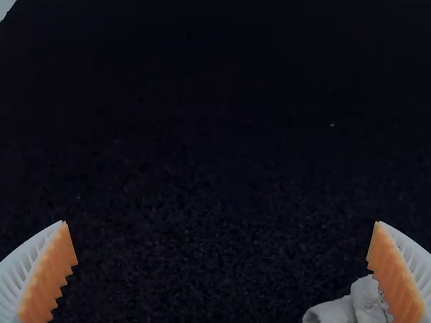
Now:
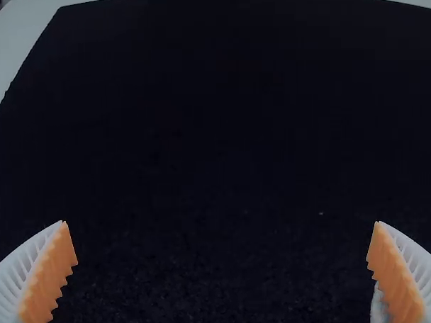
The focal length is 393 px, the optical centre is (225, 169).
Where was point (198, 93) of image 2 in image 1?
[201, 10]
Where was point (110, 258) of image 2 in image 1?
[98, 168]
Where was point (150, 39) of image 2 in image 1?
out of view
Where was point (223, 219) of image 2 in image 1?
[225, 127]
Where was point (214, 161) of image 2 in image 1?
[216, 70]
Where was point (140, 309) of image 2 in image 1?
[127, 224]
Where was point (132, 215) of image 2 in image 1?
[124, 123]
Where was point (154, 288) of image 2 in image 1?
[145, 199]
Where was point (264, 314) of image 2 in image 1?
[270, 230]
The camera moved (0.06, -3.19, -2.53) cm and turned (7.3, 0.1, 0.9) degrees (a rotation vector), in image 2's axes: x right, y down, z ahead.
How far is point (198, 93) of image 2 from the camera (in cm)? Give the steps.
Match in image 1: (201, 10)
Lens distortion: too large to triangulate
Depth by eye ≈ 40.2 cm
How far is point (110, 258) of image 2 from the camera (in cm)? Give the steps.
Match in image 1: (98, 168)
Lens distortion: too large to triangulate
Depth by eye ≈ 25.6 cm
